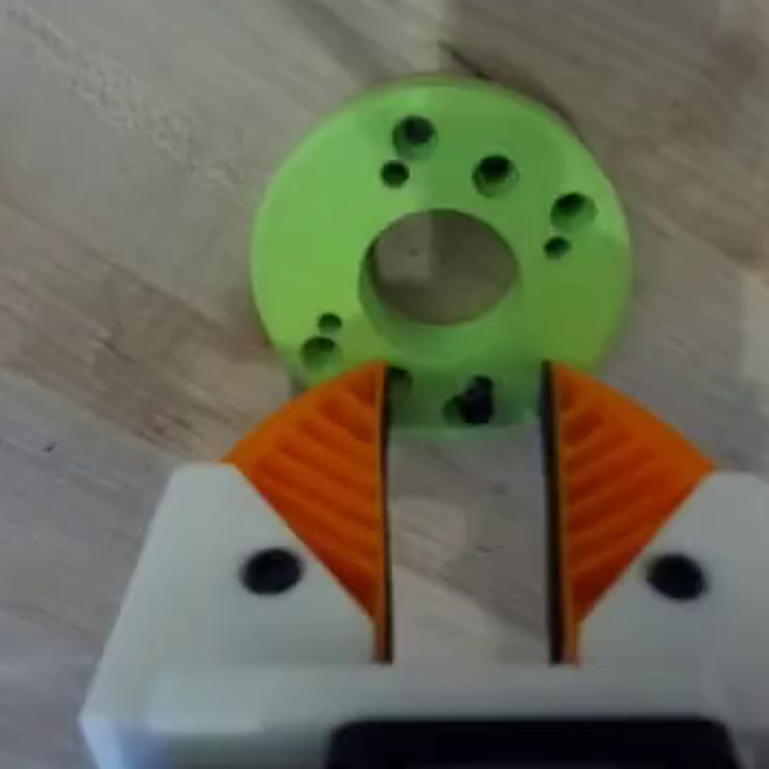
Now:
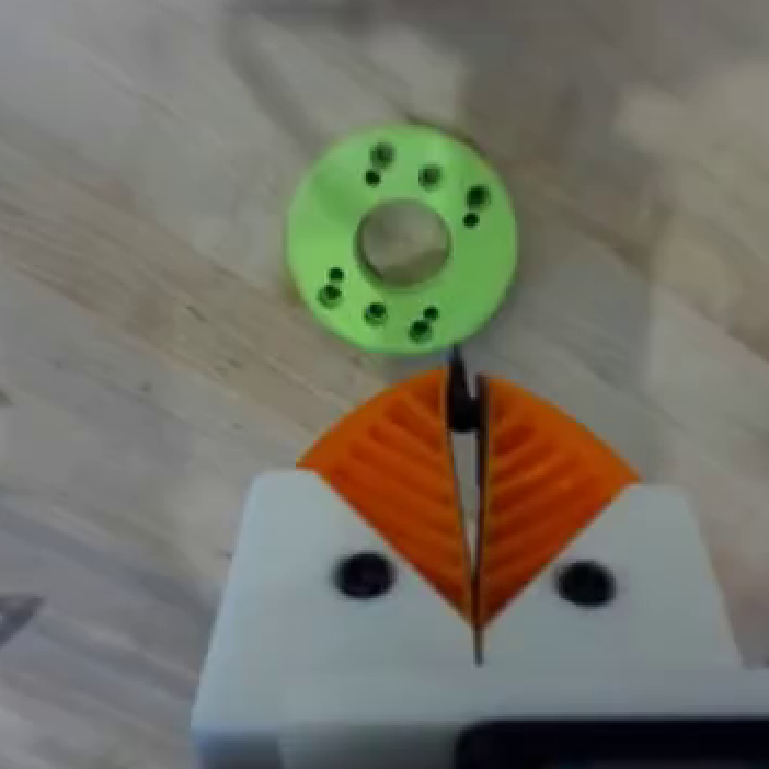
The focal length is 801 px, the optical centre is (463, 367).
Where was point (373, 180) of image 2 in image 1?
[395, 177]
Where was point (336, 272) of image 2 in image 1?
[330, 319]
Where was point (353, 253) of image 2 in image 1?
[357, 289]
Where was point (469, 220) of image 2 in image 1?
[554, 247]
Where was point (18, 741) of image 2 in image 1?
out of view
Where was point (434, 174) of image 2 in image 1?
[500, 170]
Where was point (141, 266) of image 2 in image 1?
[24, 279]
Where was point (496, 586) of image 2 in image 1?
on the gripper
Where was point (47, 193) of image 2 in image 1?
out of view
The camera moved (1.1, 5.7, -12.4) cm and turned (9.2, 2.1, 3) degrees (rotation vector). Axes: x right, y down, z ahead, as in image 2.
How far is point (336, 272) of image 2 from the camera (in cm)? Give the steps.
Same point in image 1: (330, 319)
Lens distortion: small
With the camera's turn undone = (330, 319) rotated by (-9.2, -2.1, -3) degrees = (300, 456)
Disparity in y = 456 - 272 = 184 px
Pixels from centre = 456 - 367 = 89 px
Depth = (focal length · move down - pixels from centre · move ahead) / disparity = (801 · 5.7 - 89 · (-12.4)) / 184 = (4565.7 - (-1103.6)) / 184 = 5669.3 / 184 = 30.8 cm
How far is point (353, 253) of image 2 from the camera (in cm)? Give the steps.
Same point in image 1: (357, 289)
Lens distortion: small
With the camera's turn undone = (357, 289) rotated by (-9.2, -2.1, -3) degrees = (327, 424)
Disparity in y = 424 - 253 = 171 px
Pixels from centre = 424 - 367 = 57 px
Depth = (focal length · move down - pixels from centre · move ahead) / disparity = (801 · 5.7 - 57 · (-12.4)) / 171 = (4565.7 - (-706.8)) / 171 = 5272.5 / 171 = 30.8 cm
